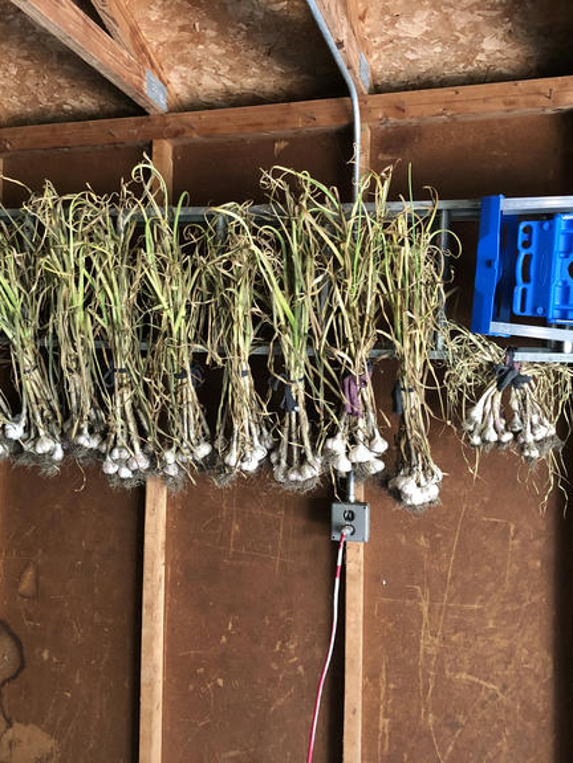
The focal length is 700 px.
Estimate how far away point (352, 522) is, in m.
2.03
